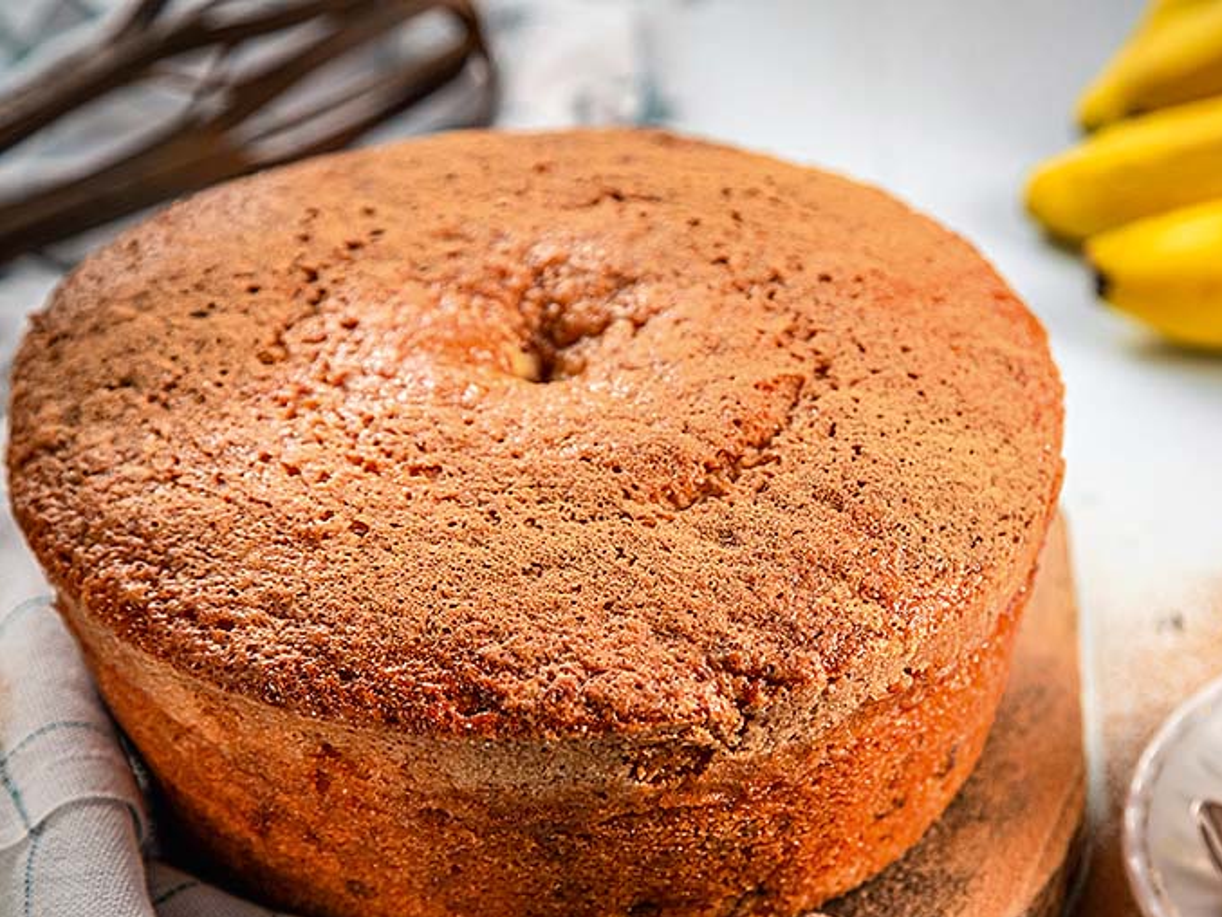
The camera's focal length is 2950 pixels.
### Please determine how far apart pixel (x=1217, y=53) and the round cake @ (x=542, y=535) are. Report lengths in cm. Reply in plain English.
As the crow flies, pixel (x=1217, y=53) to the round cake @ (x=542, y=535) is 35.0 centimeters.

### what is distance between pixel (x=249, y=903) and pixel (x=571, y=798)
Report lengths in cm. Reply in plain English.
The distance of pixel (x=249, y=903) from pixel (x=571, y=798) is about 8.8 centimeters.

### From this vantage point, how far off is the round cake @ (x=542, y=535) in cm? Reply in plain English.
The distance from the camera to the round cake @ (x=542, y=535) is 56.4 centimeters.

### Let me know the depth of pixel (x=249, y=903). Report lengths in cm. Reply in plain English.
The range from the camera to pixel (x=249, y=903) is 59.7 centimeters.

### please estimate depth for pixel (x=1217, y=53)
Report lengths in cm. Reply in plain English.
Pixel (x=1217, y=53) has a depth from the camera of 84.0 centimeters.

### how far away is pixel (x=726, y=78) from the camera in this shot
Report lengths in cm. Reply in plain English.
Pixel (x=726, y=78) has a depth from the camera of 96.9 centimeters.

